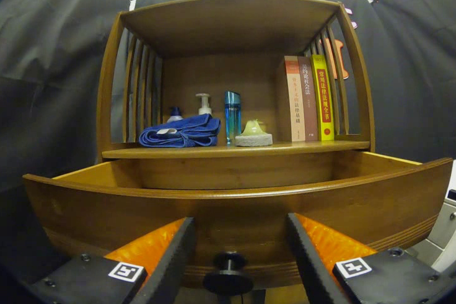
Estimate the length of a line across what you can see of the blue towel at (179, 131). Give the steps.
Actual span ≈ 19.8 cm
Opposite edges: (141, 133), (219, 129)
Span in the image = √((219 − 141)² + (133 − 129)²) = 78 px
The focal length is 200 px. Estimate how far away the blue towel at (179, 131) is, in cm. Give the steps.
Depth = focal length × actual span / span in the image = 200 × 19.8 / 78 = 50.8 cm
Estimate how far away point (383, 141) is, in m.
1.14
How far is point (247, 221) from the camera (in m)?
0.15
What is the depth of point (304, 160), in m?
0.44
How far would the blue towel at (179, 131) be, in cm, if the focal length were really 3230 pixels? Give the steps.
Depth = focal length × actual span / span in the image = 3230 × 19.8 / 78 = 819.9 cm
